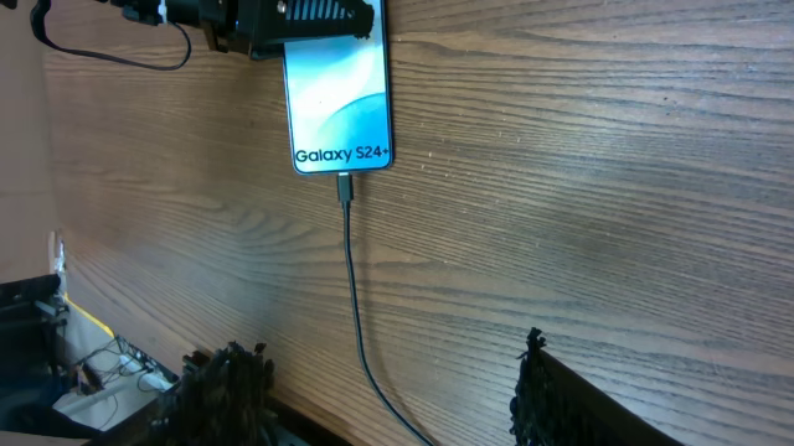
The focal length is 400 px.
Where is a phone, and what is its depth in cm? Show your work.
Location: (335, 66)
Opposite edges: (287, 91), (387, 84)
Size in pixels = sqrt((387 - 287)**2 + (91 - 84)**2) = 100 px
True size ~ 7.9 cm
Depth = focal length * true size / size in pixels = 400 * 7.9 / 100 = 31.6 cm
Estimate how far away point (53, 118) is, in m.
0.651
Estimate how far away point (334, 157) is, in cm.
31.6
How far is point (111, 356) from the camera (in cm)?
250.6
